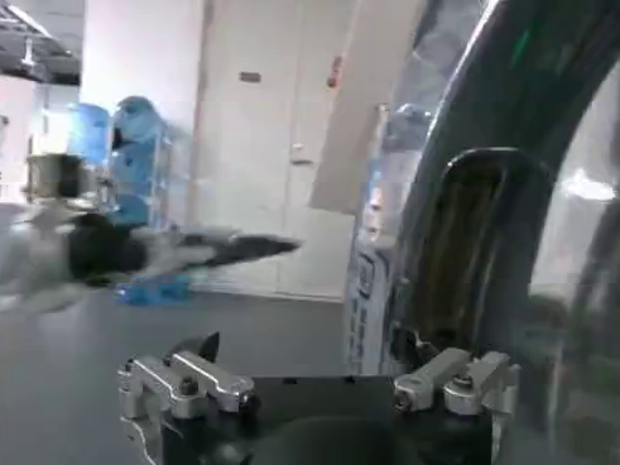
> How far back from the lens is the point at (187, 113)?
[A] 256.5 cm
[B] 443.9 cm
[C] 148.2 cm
[A] 256.5 cm
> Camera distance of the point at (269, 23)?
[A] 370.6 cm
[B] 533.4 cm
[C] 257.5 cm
[C] 257.5 cm
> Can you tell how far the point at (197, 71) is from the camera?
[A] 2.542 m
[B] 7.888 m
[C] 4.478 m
[A] 2.542 m
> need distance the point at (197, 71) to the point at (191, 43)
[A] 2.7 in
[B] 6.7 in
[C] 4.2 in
[B] 6.7 in
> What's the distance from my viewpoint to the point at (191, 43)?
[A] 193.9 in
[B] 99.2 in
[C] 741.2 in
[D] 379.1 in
[B] 99.2 in
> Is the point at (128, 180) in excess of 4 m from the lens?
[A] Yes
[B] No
[B] No
